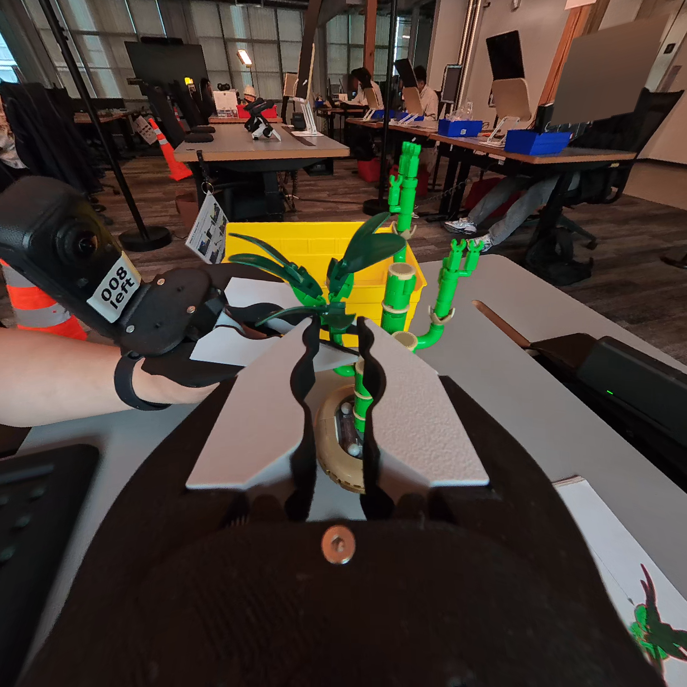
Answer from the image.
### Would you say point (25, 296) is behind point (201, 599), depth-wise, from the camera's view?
Yes.

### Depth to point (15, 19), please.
432.7 centimetres.

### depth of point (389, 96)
251.7 centimetres.

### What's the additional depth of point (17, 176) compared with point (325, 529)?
221.2 centimetres.

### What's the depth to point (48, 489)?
23.2 centimetres.

